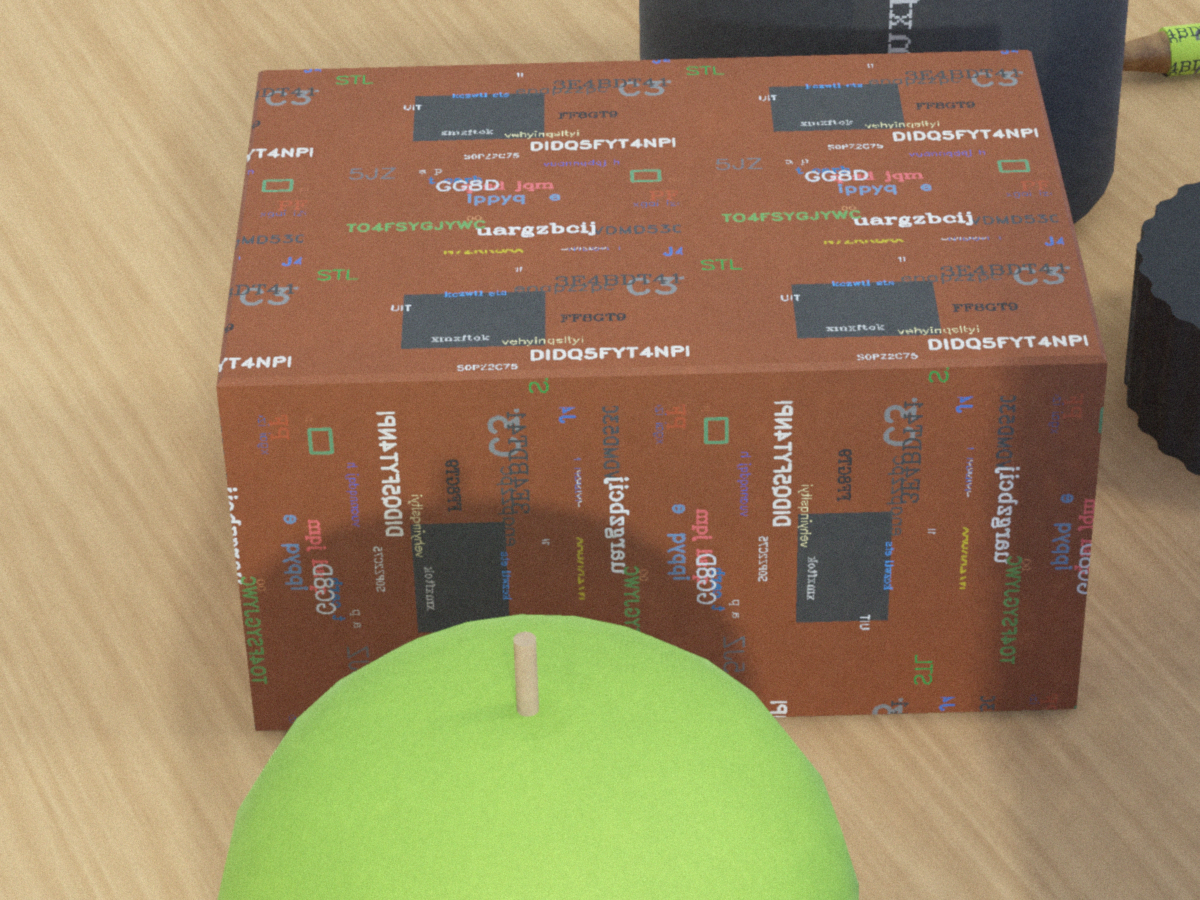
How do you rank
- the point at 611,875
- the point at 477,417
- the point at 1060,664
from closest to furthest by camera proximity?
the point at 611,875
the point at 477,417
the point at 1060,664

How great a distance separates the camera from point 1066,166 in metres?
0.542

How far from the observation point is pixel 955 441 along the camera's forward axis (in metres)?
0.432

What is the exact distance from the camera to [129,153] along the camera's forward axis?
589mm

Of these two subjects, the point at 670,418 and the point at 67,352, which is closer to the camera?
the point at 670,418

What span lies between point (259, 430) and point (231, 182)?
0.523 feet

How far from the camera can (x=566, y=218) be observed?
1.489ft

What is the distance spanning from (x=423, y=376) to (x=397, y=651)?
0.058m

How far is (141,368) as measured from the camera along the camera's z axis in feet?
1.754

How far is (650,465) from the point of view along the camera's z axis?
434mm

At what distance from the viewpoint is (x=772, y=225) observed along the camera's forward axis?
0.451 m

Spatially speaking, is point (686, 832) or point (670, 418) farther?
point (670, 418)

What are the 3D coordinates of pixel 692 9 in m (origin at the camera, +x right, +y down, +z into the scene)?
(0.015, -0.072, 0.529)

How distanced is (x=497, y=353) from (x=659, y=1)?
129 millimetres

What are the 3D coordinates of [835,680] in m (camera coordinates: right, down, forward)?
(0.033, 0.033, 0.457)

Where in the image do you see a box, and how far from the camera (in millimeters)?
(667, 372), 425 millimeters

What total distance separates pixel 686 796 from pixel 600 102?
6.07 inches

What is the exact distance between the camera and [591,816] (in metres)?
0.349
